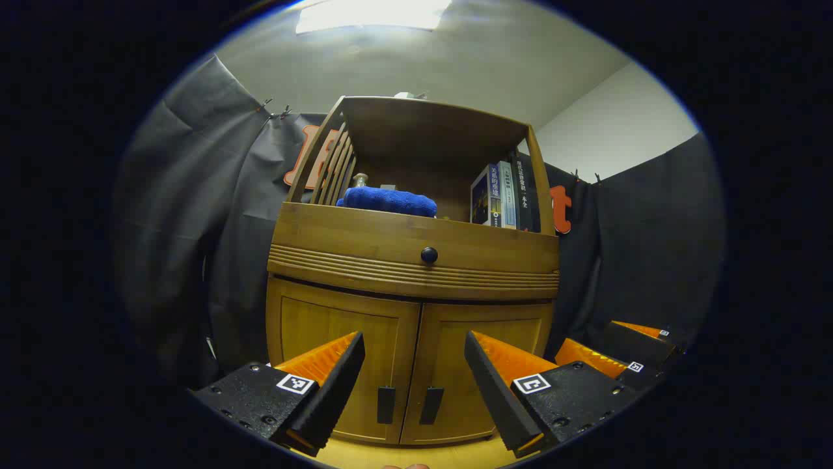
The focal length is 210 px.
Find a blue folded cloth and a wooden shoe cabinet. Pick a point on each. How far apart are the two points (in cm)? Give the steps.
Blue folded cloth: at (389, 200), depth: about 36.4 cm
Wooden shoe cabinet: at (416, 260), depth: about 30.5 cm
Offset across the image: about 12.3 cm
Depth offset = 36.4 - 30.5 = 5.9 cm
Distance = sqrt(offset across the image^2 + depth offset^2) = sqrt(12.3^2 + 5.9^2) = 13.6 cm
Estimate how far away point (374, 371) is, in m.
0.28
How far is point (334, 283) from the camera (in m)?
0.29
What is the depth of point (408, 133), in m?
0.60
